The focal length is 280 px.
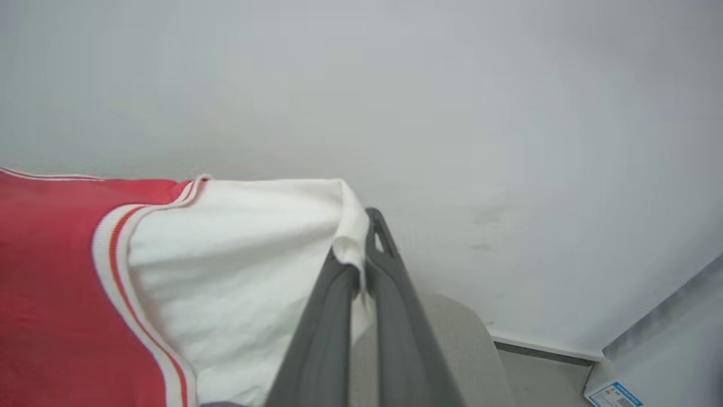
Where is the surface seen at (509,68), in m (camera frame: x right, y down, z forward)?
(0.238, -0.212, 0.434)

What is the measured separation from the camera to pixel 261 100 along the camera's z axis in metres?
0.51

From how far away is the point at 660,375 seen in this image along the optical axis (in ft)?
1.93

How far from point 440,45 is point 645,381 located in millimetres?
903

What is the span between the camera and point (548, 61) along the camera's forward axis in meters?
0.42

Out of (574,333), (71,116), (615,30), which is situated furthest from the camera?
(574,333)

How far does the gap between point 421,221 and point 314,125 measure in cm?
30.2

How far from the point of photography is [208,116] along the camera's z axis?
0.53 meters

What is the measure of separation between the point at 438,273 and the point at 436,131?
0.36 m

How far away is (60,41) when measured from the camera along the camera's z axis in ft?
1.59

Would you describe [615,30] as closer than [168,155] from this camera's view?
Yes

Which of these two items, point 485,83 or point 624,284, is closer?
point 485,83

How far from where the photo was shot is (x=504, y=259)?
63.6cm

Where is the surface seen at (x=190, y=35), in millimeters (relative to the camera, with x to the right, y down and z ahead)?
(-291, -284, 458)

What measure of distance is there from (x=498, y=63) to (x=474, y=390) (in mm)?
495

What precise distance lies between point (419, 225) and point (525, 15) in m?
0.41

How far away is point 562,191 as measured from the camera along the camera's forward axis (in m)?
0.53

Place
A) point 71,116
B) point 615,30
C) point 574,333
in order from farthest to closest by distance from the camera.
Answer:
point 574,333, point 71,116, point 615,30

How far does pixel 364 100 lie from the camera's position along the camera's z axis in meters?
0.48

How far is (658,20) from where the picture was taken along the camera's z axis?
1.222 ft

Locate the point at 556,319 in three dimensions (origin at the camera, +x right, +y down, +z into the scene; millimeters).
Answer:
(531, 322, 732)

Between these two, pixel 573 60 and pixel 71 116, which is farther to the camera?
pixel 71 116

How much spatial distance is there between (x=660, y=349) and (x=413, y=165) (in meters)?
0.74
